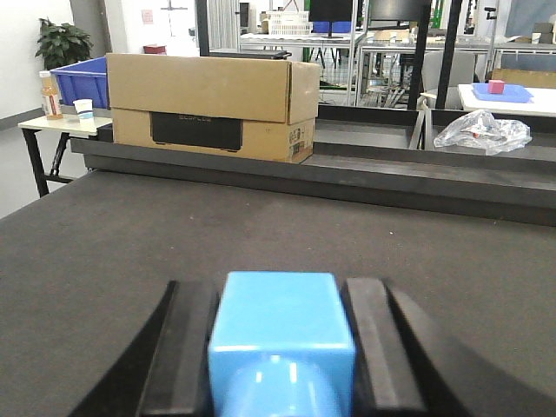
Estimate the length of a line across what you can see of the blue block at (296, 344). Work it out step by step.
Real size ≈ 2.9 cm
Endpoints: (208, 344), (355, 344)
Size in pixels = 355 - 208 = 147 px
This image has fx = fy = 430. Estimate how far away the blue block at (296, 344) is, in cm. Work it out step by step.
Distance from the camera = focal length · real size / size in pixels = 430 · 2.9 / 147 = 8.5 cm
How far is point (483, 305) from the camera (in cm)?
63.4
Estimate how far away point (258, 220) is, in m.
0.870
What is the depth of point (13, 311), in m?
0.628
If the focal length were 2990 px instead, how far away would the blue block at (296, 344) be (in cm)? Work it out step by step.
Distance from the camera = focal length · real size / size in pixels = 2990 · 2.9 / 147 = 59.0 cm
